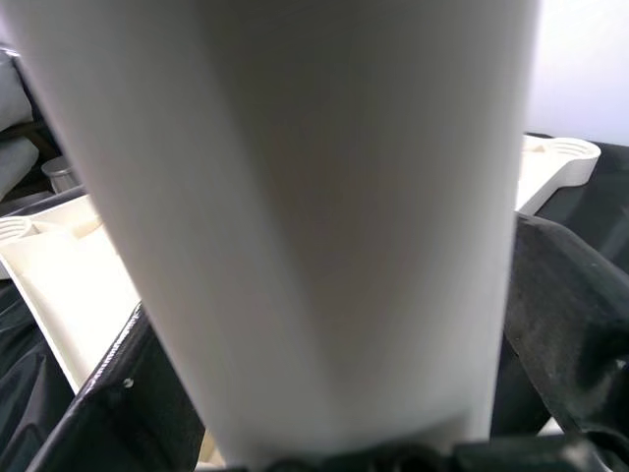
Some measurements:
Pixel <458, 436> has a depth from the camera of 64 millimetres.
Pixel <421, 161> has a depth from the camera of 46 millimetres.
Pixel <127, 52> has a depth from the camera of 40 millimetres.
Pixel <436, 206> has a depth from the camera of 49 millimetres.
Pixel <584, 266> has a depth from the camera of 62 millimetres.
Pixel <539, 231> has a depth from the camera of 71 millimetres.
